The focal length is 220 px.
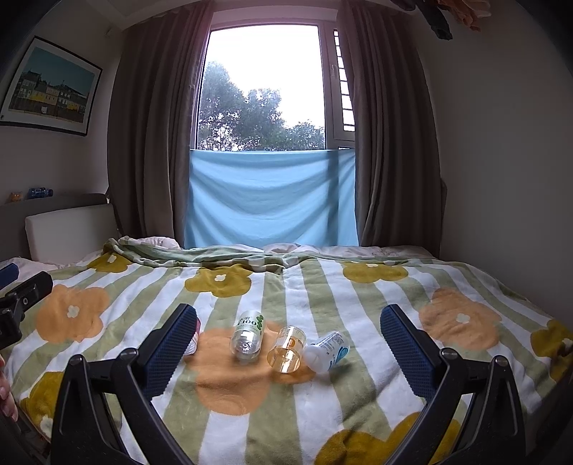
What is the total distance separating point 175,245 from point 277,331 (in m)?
0.716

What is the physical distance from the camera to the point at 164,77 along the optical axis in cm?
88.4

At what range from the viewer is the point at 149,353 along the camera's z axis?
67 mm

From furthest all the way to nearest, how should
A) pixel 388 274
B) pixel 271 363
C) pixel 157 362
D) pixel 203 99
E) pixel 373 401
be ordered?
pixel 203 99 → pixel 388 274 → pixel 271 363 → pixel 373 401 → pixel 157 362

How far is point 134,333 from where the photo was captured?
0.424 m

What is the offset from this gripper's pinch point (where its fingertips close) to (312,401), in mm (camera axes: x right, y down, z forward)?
(40, 216, 156)

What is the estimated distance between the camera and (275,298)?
65.7cm

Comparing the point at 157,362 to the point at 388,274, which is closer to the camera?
the point at 157,362

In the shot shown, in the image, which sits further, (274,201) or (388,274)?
(274,201)

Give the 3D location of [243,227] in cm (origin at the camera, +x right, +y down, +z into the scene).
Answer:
(-27.1, -10.4, 134.5)

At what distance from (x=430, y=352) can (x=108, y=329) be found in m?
0.651

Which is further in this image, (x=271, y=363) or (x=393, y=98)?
(x=393, y=98)

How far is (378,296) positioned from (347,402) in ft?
1.257

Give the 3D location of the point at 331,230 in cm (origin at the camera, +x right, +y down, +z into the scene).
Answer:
(28.3, -8.7, 138.6)

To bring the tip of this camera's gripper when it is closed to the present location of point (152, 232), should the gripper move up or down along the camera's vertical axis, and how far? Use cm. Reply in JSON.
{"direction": "up", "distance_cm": 10.5}

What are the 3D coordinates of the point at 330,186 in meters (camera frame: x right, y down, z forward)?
(0.268, -0.362, 1.323)

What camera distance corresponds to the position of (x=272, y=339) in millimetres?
467

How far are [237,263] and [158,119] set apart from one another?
0.961 m

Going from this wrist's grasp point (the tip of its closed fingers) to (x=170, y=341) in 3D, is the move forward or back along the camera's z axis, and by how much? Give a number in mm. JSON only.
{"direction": "back", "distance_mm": 49}

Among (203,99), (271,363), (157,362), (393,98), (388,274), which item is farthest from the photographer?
(203,99)

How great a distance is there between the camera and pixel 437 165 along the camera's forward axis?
1048mm

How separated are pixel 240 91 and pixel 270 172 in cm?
61.8

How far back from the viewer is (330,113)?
3.992 feet

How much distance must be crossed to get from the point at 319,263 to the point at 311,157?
0.762 meters

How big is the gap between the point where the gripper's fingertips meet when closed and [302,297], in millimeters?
530

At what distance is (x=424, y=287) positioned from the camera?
1.922 feet

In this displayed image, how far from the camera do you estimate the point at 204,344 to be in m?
0.434
